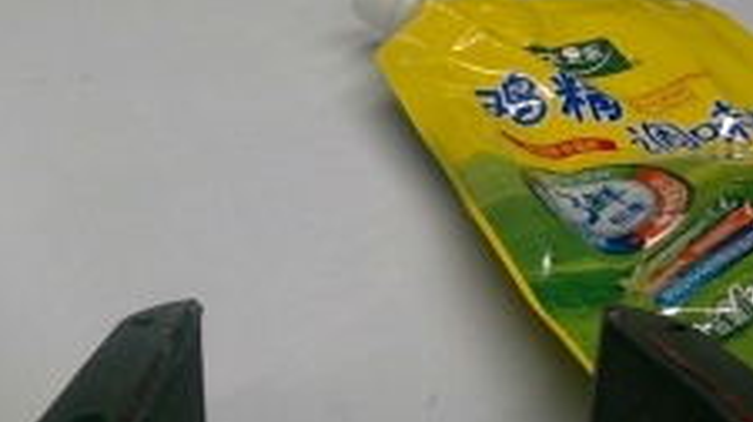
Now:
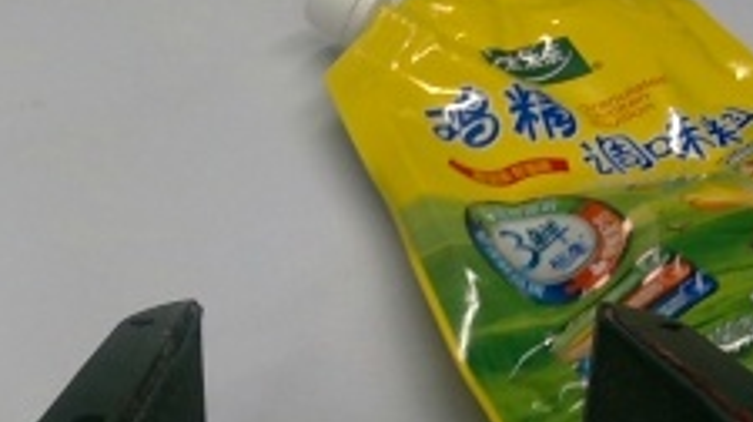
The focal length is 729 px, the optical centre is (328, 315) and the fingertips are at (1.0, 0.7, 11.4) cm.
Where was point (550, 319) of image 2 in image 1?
[617, 265]
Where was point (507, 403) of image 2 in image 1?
[581, 333]
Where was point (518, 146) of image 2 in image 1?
[566, 126]
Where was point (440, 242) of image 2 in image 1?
[501, 192]
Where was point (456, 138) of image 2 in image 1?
[506, 116]
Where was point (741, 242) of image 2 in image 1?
out of view
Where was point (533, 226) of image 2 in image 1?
[589, 191]
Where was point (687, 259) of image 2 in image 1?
out of view
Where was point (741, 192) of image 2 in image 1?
out of view
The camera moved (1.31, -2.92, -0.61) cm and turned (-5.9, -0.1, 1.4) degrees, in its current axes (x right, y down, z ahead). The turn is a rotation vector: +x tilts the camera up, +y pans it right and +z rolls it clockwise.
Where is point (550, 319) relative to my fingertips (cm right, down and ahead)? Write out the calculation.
Match in image 1: (617, 265)
Lens distortion: small
Without the rotation = (617, 265) rotated by (5.9, 0.1, -1.4) degrees = (620, 182)
Parallax in y = 182 - 319 = -137 px
Pixels from centre = 182 - 315 = -133 px
Depth = (focal length * move down - pixels from centre * move ahead) / parallax = (729 * (-2.92) - (-133) * (-0.61)) / (-137) = (-2128.68 - 81.13) / (-137) = -2209.81 / (-137) = 16.1 cm
Right of the camera = (x - centre x) * depth / focal length = (550 - 328) * 16.1 / 729 = 4.9 cm
Down from the camera = (y - centre y) * depth / focal length = (319 - 315) * 16.1 / 729 = 0.1 cm
From the fingertips = (right, down, depth) - fingertips = (4.9, 0.1, 16.1) - (1.0, 0.7, 11.4) = (3.9, -0.6, 4.7) cm
Between the fingers? no
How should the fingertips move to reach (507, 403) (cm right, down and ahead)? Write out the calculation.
Match in image 1: (581, 333)
Lens distortion: small
Without the rotation = (581, 333) rotated by (5.9, 0.1, -1.4) degrees = (583, 252)
Parallax in y = 252 - 403 = -151 px
Pixels from centre = 252 - 315 = -63 px
Depth = (focal length * move down - pixels from centre * move ahead) / parallax = (729 * (-2.92) - (-63) * (-0.61)) / (-151) = (-2128.68 - 38.43) / (-151) = -2167.11 / (-151) = 14.4 cm
Right of the camera = (x - centre x) * depth / focal length = (507 - 328) * 14.4 / 729 = 3.5 cm
Down from the camera = (y - centre y) * depth / focal length = (403 - 315) * 14.4 / 729 = 1.7 cm
From the fingertips = (right, down, depth) - fingertips = (3.5, 1.7, 14.4) - (1.0, 0.7, 11.4) = (2.5, 1.0, 3.0) cm
Between the fingers? no
